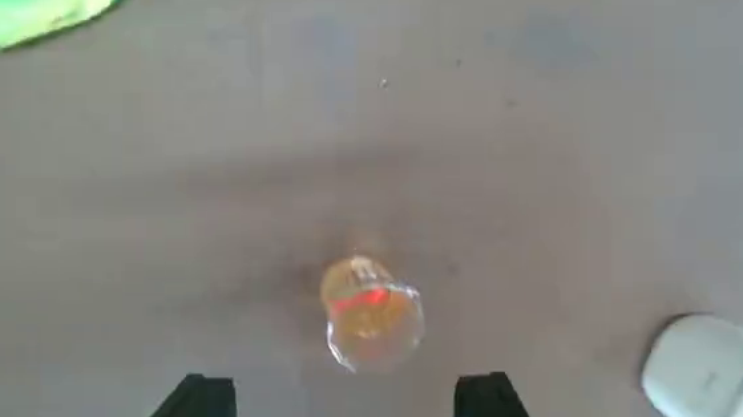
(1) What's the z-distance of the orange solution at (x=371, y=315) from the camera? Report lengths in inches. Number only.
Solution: 18.8
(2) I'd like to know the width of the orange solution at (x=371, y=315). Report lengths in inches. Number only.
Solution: 3.1
